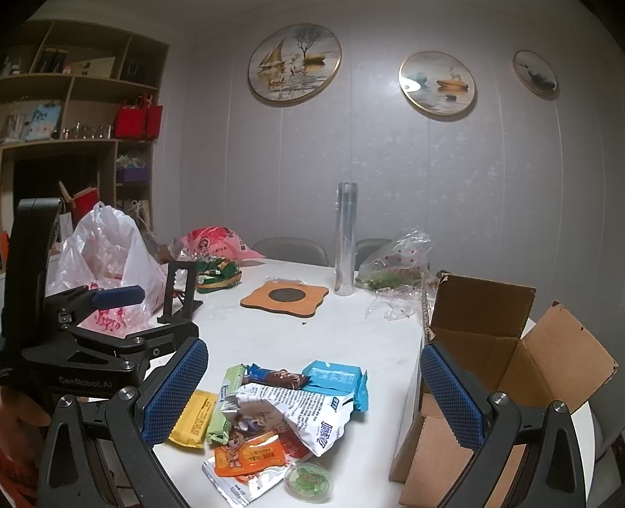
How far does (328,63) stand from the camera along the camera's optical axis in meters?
1.099

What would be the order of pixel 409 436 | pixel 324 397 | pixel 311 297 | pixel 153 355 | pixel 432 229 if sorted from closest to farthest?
pixel 153 355
pixel 409 436
pixel 324 397
pixel 311 297
pixel 432 229

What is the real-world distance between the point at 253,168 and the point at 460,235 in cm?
118.2

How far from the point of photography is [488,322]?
0.795ft

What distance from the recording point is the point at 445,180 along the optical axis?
105.8cm

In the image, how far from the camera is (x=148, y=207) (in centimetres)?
141.0

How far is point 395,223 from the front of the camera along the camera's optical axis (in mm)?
1191

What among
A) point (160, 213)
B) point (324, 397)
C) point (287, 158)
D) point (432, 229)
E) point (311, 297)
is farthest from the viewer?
point (160, 213)

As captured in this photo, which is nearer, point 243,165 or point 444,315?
point 444,315

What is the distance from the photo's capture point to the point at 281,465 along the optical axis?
0.604 ft

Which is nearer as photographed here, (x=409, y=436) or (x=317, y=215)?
(x=409, y=436)

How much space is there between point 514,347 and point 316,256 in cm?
95.0

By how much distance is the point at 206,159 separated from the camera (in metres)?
1.500

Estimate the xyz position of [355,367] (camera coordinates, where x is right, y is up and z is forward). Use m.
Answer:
(0.058, -0.150, 0.310)

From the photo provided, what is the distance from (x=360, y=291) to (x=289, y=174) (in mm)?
869

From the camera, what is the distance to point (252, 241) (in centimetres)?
149.5

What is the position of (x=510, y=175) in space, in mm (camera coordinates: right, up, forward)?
(963, 401, 917)

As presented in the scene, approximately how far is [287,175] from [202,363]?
133.1cm

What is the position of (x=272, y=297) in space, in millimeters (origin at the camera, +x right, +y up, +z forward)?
(-101, -108, 625)

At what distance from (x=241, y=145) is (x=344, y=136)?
62.6 cm

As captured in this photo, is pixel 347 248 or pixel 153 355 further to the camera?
pixel 347 248

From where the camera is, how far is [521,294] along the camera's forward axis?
218 mm

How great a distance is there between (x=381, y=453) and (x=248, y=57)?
6.221 feet
